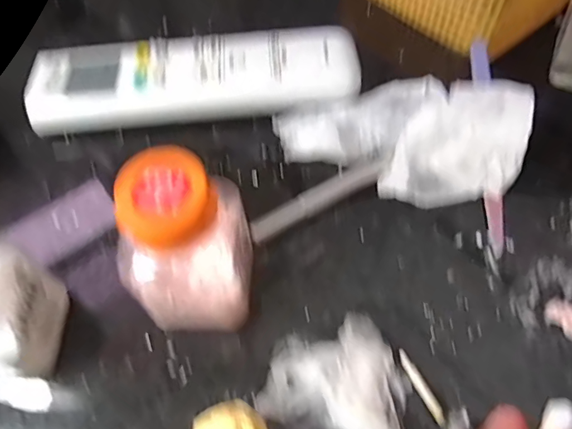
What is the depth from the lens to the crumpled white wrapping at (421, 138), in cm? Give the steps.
Edges: (272, 128), (529, 140)
True size parallel to the image plane ≈ 13.2 cm
Apparent size = √((529 - 272)² + (140 - 128)²) = 257 px
Focal length ≈ 450 px
Distance from the camera = focal length · true size / apparent size = 450 · 13.2 / 257 = 23.1 cm
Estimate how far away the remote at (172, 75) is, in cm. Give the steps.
Edges: (23, 94), (359, 62)
True size parallel to the image plane ≈ 18.7 cm
Apparent size = √((359 - 23)² + (94 - 62)²) = 338 px
Distance from the camera = focal length · true size / apparent size = 450 · 18.7 / 338 = 24.9 cm
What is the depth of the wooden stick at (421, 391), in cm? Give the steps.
Edges: (398, 349), (445, 424)
True size parallel to the image plane ≈ 3.4 cm
Apparent size = √((445 - 398)² + (424 - 349)²) = 89 px
Distance from the camera = focal length · true size / apparent size = 450 · 3.4 / 89 = 17.2 cm
